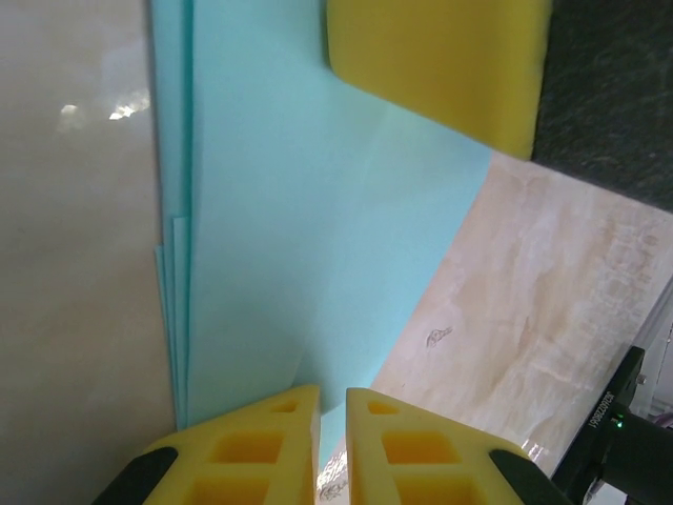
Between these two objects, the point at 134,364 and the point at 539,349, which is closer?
the point at 134,364

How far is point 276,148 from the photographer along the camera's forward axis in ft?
0.24

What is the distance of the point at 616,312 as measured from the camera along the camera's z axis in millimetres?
308

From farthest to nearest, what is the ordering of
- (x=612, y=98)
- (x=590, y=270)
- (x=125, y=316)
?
(x=590, y=270), (x=125, y=316), (x=612, y=98)

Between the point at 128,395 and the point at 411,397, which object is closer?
the point at 128,395

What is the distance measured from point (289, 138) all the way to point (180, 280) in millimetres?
31

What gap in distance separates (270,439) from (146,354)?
2.5 centimetres

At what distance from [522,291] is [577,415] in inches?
8.11

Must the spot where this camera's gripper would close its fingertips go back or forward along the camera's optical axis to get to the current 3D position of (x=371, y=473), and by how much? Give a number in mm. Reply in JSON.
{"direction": "back", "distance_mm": 35}

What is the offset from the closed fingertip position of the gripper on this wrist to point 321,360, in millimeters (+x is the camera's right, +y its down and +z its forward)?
(-3, -10, 1)

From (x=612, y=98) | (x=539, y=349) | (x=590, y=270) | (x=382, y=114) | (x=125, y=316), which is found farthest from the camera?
(x=590, y=270)

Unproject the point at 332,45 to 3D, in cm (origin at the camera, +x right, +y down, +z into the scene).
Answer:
(0.1, -3.5, 6.9)

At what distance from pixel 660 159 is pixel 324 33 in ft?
0.18

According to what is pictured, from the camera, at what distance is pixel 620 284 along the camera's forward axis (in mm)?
291

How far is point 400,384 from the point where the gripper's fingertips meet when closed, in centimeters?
3.4

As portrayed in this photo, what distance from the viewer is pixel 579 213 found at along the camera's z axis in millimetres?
191

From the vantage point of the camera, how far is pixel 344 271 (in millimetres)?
92

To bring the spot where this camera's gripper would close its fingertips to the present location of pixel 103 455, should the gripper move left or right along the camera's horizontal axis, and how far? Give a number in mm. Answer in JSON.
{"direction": "left", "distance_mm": 37}

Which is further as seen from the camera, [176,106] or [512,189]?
[512,189]

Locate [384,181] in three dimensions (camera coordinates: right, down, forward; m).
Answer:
(0.012, -0.017, 0.093)

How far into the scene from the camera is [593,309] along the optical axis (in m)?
0.26

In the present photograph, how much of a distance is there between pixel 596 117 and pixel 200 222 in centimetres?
5.5

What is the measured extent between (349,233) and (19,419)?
0.06 meters

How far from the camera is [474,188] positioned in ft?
0.40

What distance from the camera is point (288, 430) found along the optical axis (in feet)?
0.23

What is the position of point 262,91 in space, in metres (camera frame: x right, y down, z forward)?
(-0.011, -0.027, 0.068)

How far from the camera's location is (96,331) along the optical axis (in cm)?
6.0
